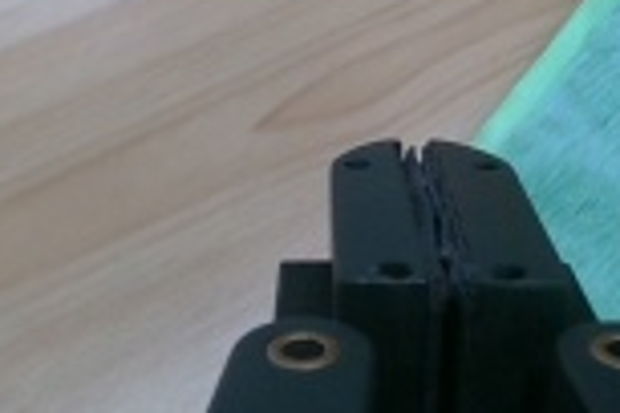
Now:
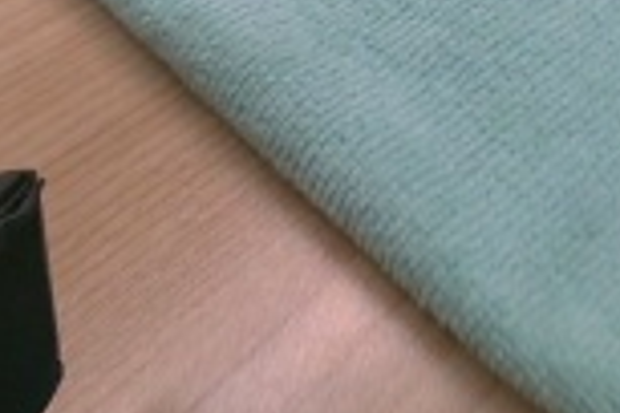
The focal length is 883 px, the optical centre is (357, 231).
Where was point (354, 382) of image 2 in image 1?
out of view
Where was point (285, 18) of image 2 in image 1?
out of view
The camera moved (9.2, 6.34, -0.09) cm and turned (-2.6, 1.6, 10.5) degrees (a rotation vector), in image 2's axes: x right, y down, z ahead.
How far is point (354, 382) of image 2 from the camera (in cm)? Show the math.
In image 1: out of view, so can't triangulate
Depth by eye ≈ 13.5 cm
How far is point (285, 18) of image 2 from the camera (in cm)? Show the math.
In image 1: out of view, so can't triangulate
Depth by eye ≈ 16.1 cm
